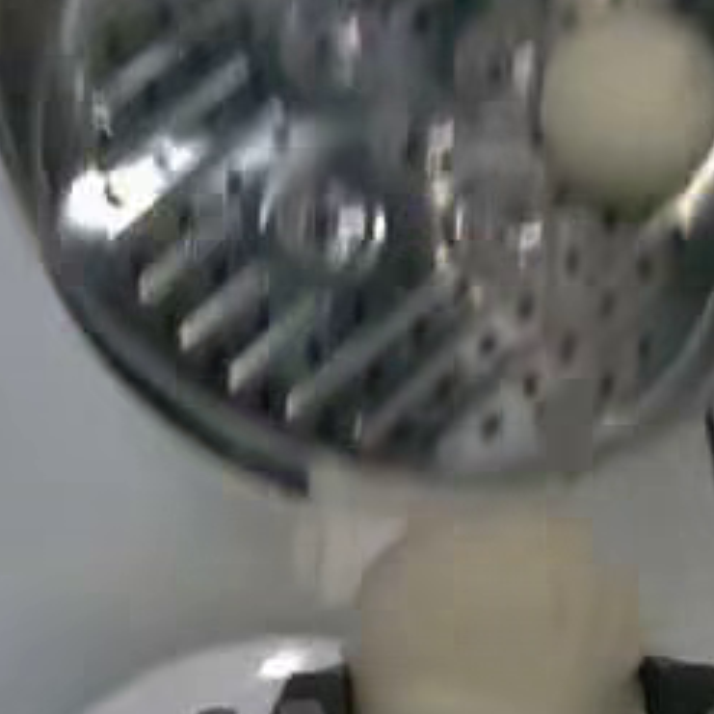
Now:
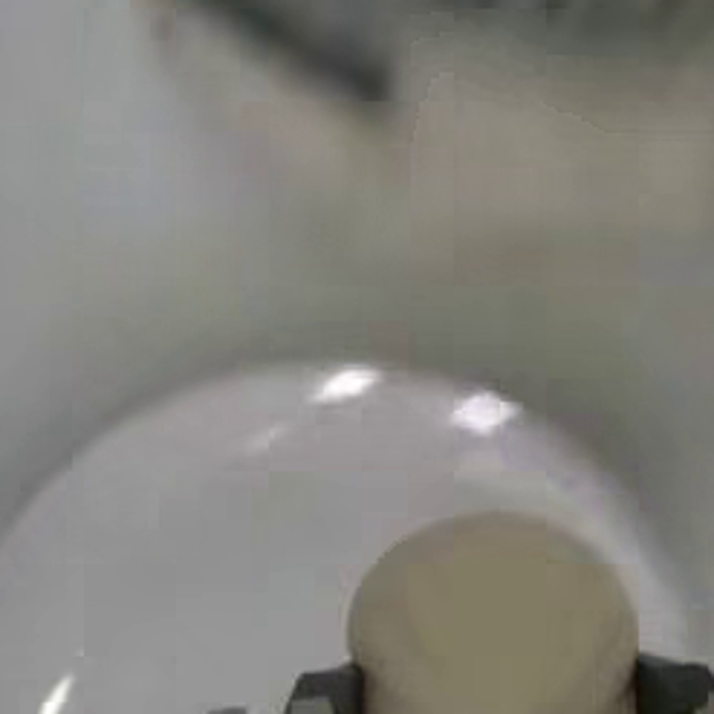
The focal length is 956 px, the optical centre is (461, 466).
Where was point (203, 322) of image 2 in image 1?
[167, 600]
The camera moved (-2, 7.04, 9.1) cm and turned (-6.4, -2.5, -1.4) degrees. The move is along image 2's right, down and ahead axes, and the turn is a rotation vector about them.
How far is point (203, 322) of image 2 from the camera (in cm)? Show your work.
Match in image 1: (167, 600)
Lens distortion: small
Without the rotation = (167, 600) rotated by (6.4, 2.5, 1.4) degrees = (213, 485)
Shift in y = 485 - 322 = 163 px
Pixels from centre = 485 - 466 = 19 px
Depth = (focal length * move down - pixels from centre * move ahead) / shift = (956 * 7.04 - 19 * 9.1) / 163 = (6730.24 - 172.9) / 163 = 6557.34 / 163 = 40.2 cm
